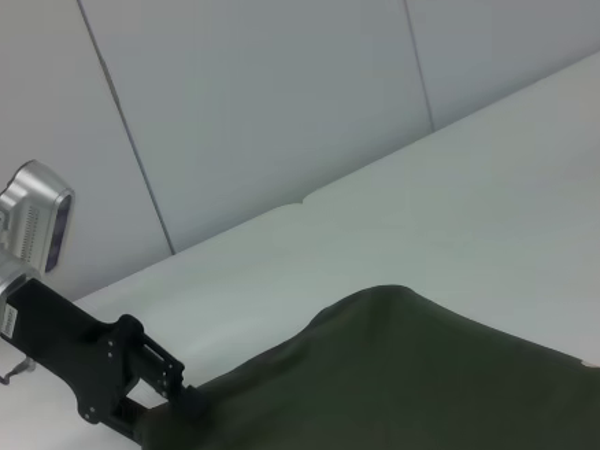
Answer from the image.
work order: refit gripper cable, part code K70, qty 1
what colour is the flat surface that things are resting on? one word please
white
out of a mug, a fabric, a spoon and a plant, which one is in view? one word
fabric
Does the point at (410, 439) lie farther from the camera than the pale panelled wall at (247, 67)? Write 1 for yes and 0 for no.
0
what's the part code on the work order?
the part code is K70.
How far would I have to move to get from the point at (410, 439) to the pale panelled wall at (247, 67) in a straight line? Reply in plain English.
The distance of the point at (410, 439) from the pale panelled wall at (247, 67) is about 57.7 centimeters.
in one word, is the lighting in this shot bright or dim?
dim
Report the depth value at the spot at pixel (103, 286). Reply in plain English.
The spot at pixel (103, 286) is at a depth of 93.9 centimeters.
